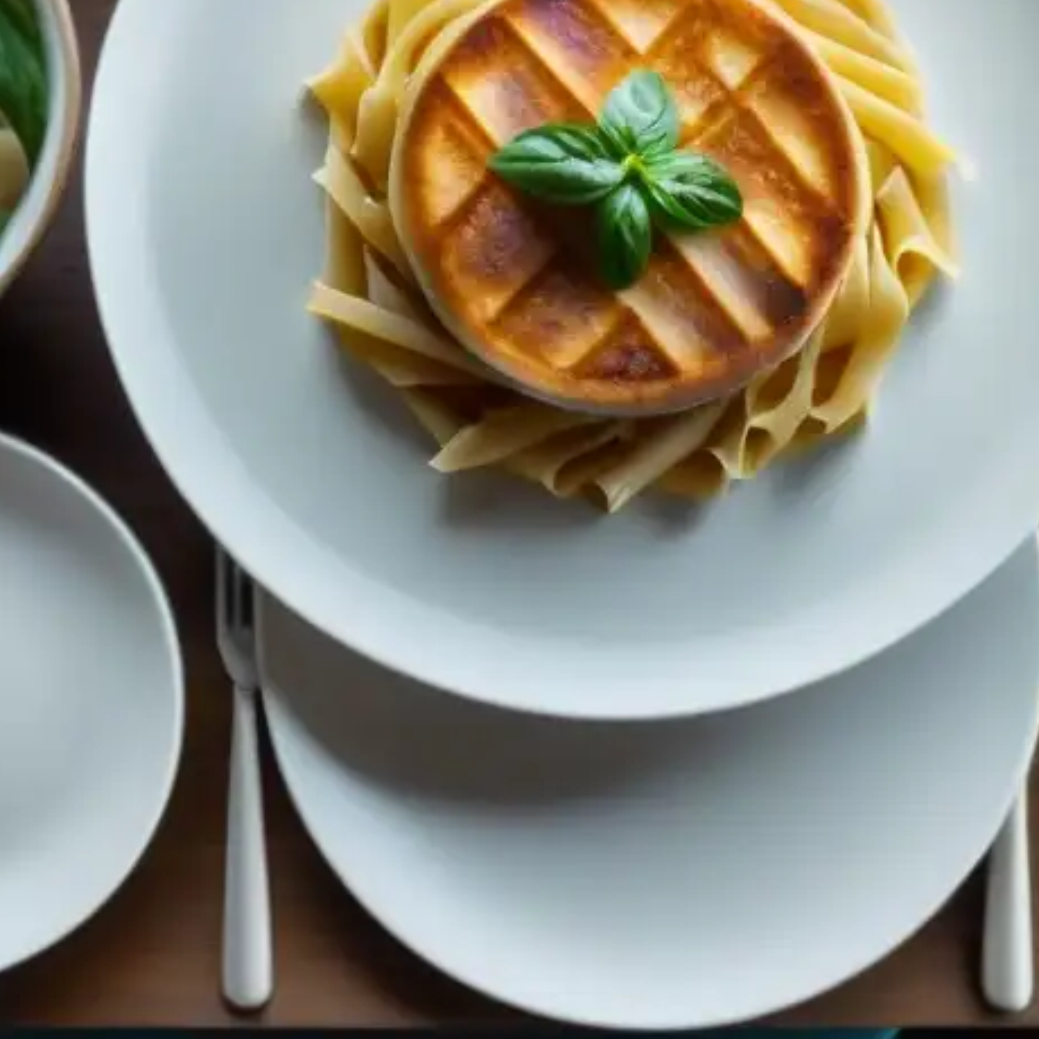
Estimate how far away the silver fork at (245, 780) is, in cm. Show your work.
Endpoints: (239, 567), (248, 1014)
Physical span: about 13.1 cm
Span in pixels = sqrt((248 - 239)^2 + (1014 - 567)^2) = 447 px
Focal length: about 2270 px
Depth = focal length * physical span / span in pixels = 2270 * 13.1 / 447 = 66.5 cm
